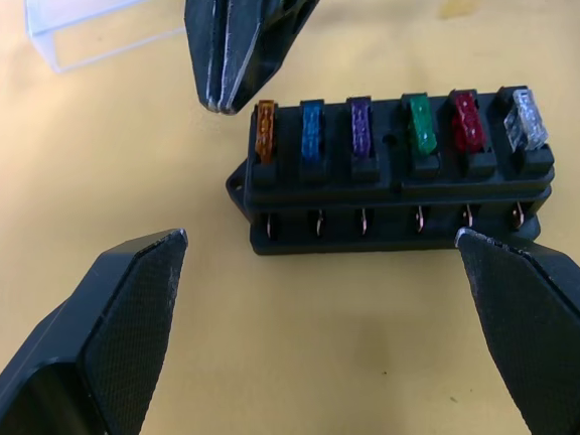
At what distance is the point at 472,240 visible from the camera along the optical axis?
99mm

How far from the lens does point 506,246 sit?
0.269 ft

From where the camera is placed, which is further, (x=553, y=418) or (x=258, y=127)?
(x=258, y=127)

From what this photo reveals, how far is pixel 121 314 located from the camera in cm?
6.5

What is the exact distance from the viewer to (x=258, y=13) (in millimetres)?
83

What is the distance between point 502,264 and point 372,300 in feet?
0.159

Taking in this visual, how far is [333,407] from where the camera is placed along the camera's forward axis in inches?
4.35

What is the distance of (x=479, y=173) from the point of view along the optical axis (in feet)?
0.366

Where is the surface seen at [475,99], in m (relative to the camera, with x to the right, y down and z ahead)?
(0.057, -0.036, 0.120)

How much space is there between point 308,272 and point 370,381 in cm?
3.8

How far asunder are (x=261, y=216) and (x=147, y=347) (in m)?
0.061

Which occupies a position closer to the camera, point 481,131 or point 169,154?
point 481,131

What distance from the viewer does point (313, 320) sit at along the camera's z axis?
0.405 ft

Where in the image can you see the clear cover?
(105, 15)

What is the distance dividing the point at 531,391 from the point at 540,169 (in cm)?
6.2

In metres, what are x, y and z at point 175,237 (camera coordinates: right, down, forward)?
(-0.027, 0.005, 0.094)

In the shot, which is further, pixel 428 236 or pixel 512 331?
pixel 428 236

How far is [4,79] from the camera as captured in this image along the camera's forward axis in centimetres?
20.4
